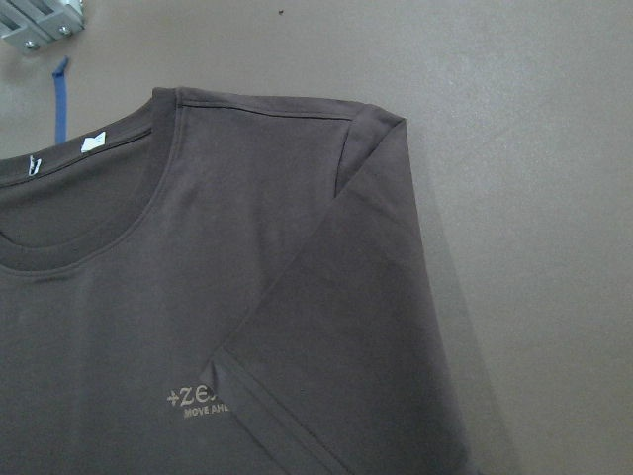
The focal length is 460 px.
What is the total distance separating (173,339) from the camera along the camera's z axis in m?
0.277

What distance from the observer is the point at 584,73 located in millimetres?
251

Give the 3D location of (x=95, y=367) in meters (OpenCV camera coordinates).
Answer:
(-0.140, 0.083, 0.287)

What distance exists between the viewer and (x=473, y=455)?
219 mm

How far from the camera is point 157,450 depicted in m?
0.261

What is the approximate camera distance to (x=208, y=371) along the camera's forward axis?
0.264 meters

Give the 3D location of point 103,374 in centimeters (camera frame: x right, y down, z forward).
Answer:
(-13.3, 8.6, 28.4)

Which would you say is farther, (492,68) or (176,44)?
(176,44)

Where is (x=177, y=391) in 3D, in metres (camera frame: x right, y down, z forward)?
(-0.082, 0.091, 0.267)

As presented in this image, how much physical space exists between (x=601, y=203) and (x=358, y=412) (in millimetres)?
163

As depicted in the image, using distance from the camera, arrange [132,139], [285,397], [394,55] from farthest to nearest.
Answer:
[132,139] → [394,55] → [285,397]

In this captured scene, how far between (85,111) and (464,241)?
11.48 inches

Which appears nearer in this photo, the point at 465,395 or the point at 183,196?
the point at 465,395

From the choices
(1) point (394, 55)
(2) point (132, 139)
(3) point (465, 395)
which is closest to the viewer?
(3) point (465, 395)

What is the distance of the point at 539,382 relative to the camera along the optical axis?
8.62 inches

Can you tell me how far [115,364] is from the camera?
283mm

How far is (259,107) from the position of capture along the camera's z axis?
0.304 m

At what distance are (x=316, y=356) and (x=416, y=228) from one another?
0.090m

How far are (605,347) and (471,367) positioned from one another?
62 millimetres

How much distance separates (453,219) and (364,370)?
0.095 m

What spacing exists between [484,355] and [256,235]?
0.145m

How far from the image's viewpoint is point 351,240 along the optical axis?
261 mm

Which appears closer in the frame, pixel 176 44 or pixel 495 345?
pixel 495 345
